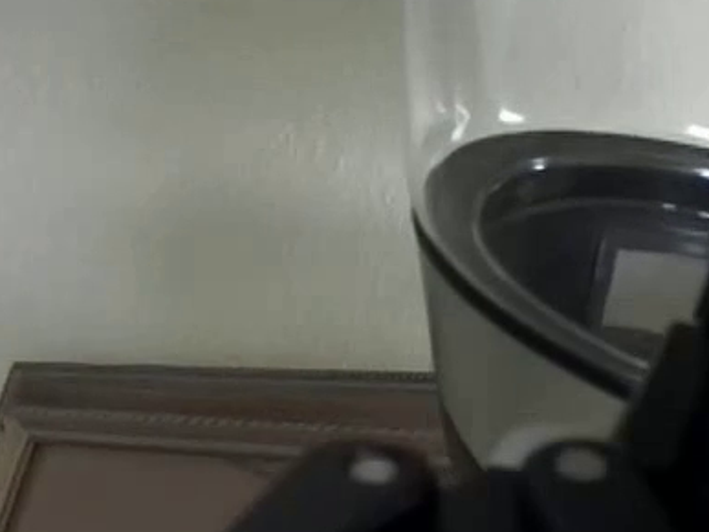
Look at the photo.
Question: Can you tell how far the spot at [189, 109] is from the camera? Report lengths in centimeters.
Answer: Depth: 67.5 centimeters.

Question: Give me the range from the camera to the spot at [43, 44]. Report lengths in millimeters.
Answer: The spot at [43, 44] sits about 776 millimeters away.

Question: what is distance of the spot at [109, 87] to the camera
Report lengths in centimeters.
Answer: Close to 72.2 centimeters.

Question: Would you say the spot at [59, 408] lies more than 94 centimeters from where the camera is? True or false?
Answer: False.

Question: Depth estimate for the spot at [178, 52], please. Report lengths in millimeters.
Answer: 700 millimeters from the camera.

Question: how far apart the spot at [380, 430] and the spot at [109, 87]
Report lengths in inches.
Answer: roughly 11.8 inches

